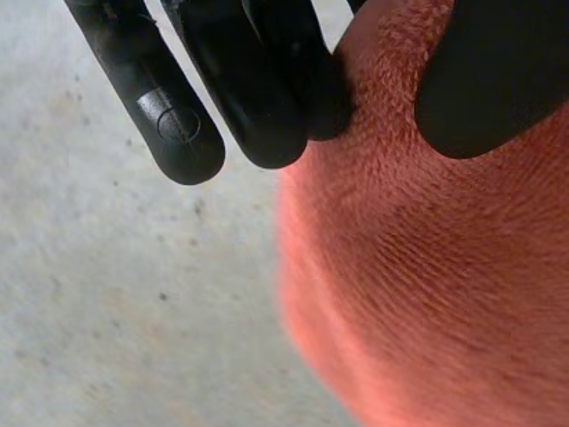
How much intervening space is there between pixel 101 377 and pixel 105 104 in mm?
334

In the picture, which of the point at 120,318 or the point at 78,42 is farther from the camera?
the point at 78,42

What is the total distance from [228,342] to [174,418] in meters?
0.092

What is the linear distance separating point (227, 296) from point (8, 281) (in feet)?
0.945

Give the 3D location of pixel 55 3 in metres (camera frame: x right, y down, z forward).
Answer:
(-0.329, -0.304, 0.791)

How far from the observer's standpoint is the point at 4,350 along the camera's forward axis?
0.668 metres

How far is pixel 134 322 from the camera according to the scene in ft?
2.040

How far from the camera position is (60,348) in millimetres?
644

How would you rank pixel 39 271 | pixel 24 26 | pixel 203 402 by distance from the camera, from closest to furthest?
1. pixel 203 402
2. pixel 39 271
3. pixel 24 26

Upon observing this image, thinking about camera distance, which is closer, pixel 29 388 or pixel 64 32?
pixel 29 388

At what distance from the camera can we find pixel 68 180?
70.3 centimetres

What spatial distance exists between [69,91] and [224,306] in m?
0.375

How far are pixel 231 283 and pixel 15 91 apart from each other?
43.5 centimetres

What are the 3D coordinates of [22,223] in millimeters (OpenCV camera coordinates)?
(-324, 10, 708)

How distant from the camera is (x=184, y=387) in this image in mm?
583

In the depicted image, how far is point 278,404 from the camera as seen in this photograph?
547 mm

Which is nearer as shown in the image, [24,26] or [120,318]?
[120,318]

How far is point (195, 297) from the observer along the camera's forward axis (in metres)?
0.605

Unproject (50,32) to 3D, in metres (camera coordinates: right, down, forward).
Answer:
(-0.330, -0.258, 0.781)

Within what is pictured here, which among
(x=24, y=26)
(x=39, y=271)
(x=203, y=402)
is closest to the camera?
(x=203, y=402)

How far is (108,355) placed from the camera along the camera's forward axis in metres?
0.622

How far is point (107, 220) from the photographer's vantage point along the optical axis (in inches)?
26.34

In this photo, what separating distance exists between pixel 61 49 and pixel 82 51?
0.038 metres
